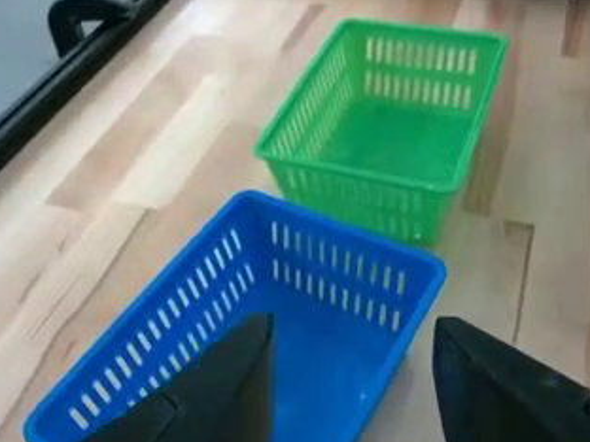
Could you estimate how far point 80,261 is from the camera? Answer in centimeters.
37.0 centimeters

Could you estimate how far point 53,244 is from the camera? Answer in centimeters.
38.3 centimeters

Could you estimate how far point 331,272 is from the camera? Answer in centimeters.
30.7 centimeters

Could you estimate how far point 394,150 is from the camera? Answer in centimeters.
41.0 centimeters

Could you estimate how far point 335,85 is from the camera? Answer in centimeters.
41.6 centimeters

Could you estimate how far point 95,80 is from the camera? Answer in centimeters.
51.2 centimeters

